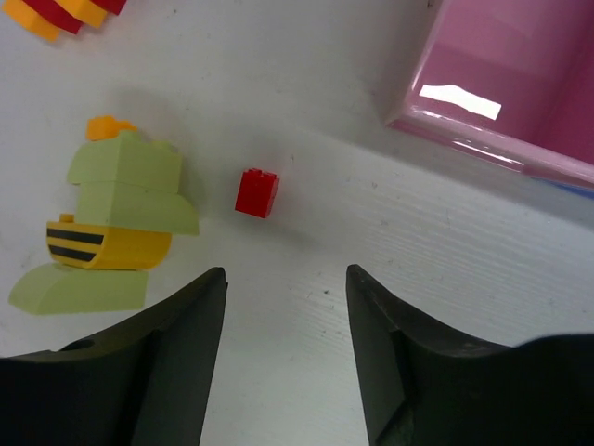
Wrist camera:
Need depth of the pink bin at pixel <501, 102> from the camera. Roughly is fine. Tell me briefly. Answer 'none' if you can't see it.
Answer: The estimated depth of the pink bin at pixel <501, 102> from the camera is 166 millimeters.
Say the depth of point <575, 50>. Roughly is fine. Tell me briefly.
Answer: The camera sees point <575, 50> at a depth of 156 millimeters.
